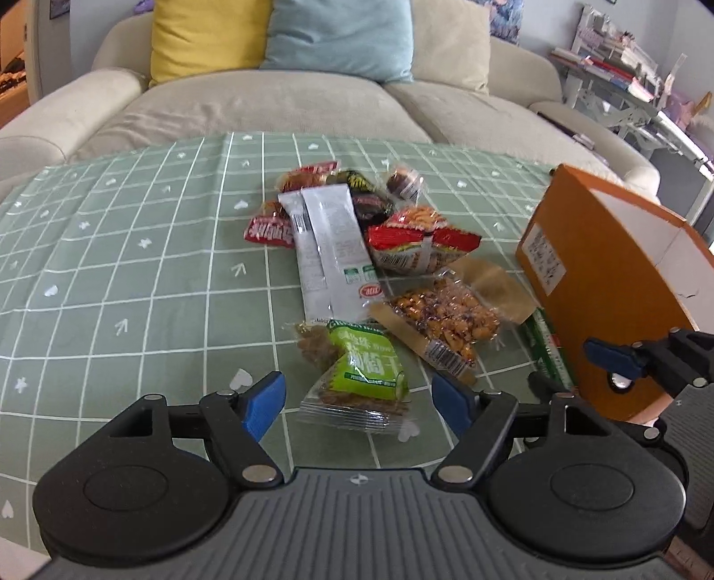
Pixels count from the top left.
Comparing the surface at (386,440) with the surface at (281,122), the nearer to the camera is the surface at (386,440).
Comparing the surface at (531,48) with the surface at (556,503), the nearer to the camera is the surface at (556,503).
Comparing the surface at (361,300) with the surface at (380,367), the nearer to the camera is the surface at (380,367).
